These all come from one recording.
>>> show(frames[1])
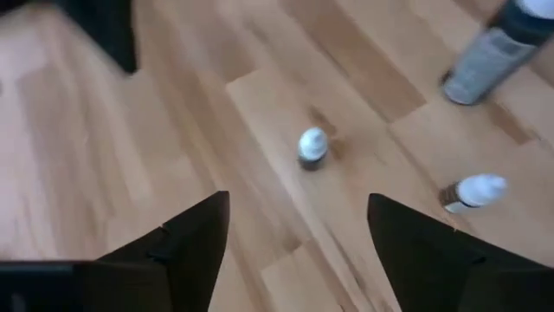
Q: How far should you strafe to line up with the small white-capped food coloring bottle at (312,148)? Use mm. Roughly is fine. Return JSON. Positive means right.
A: {"right_mm": 11}
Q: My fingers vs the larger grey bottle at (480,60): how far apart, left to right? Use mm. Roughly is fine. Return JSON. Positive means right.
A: {"right_mm": 121}
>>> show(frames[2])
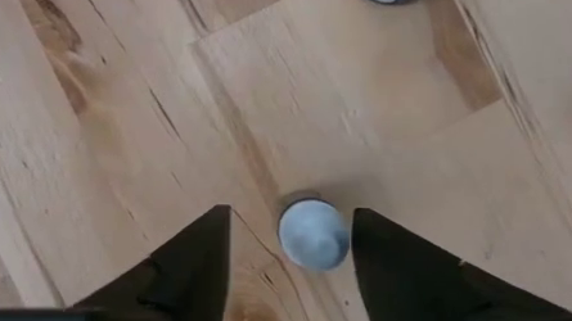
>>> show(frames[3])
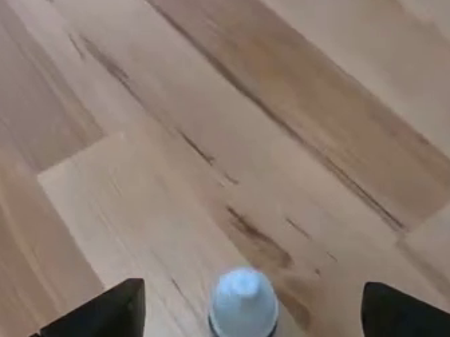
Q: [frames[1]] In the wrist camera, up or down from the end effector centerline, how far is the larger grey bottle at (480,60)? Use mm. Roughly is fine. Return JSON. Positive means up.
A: {"up_mm": 54}
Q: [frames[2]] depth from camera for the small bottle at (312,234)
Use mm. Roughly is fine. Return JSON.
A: {"result_mm": 97}
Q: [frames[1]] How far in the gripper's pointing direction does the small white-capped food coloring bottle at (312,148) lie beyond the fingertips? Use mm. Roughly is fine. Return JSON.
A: {"result_mm": 70}
